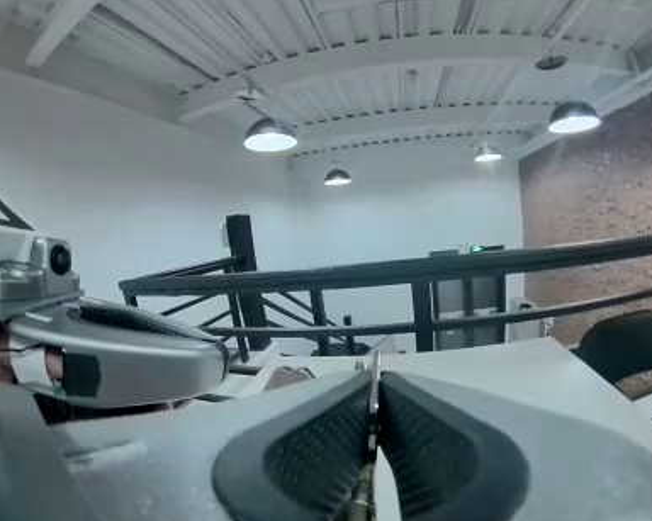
Question: What's the distance from my viewpoint to the point at (250, 314)?
A: 4.8ft
B: 7.5ft
C: 3.0ft
Answer: B

Question: How far is the point at (343, 44) from the point at (584, 253)?
A: 9.3ft
B: 5.2ft
Answer: A

Question: Camera distance of the point at (440, 68)?
A: 8.2ft
B: 1.0ft
C: 4.0ft
D: 2.0ft
Answer: A

Question: what depth is the point at (605, 158) at
A: 7.0ft
B: 13.9ft
C: 55.0ft
D: 27.6ft
Answer: A

Question: How far does the point at (177, 238) lie from the point of view of this shot?
A: 5.9ft
B: 10.2ft
Answer: B

Question: Please report the distance between the lens and the point at (445, 341).
A: 5.8ft
B: 16.8ft
C: 3.4ft
D: 9.9ft
Answer: B

